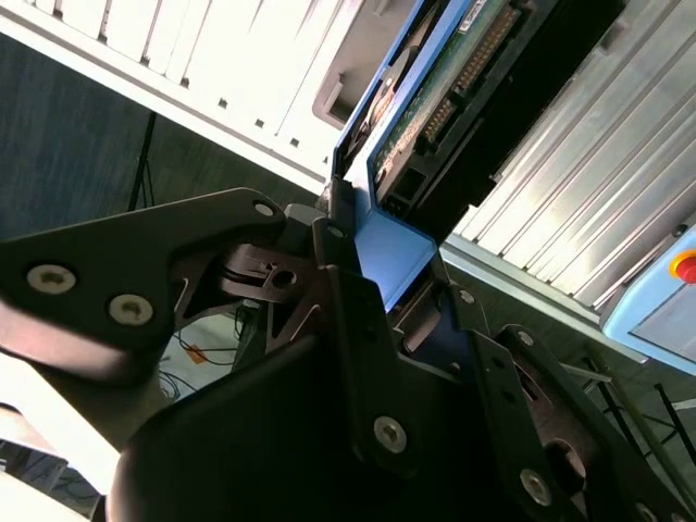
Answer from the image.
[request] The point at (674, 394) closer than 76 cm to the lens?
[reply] no
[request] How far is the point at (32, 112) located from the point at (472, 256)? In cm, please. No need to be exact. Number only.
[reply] 134
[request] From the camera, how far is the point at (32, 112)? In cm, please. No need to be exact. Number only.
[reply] 123
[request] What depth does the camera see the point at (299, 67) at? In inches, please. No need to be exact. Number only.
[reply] 16
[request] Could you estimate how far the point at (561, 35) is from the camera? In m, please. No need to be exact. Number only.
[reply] 0.10
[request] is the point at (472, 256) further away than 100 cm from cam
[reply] no
